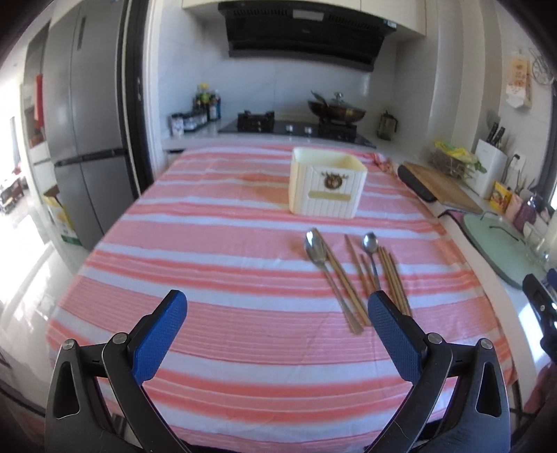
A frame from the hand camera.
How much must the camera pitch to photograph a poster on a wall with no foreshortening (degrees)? 37
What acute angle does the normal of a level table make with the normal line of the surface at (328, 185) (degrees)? 87
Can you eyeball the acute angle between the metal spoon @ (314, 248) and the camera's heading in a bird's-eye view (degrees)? 24
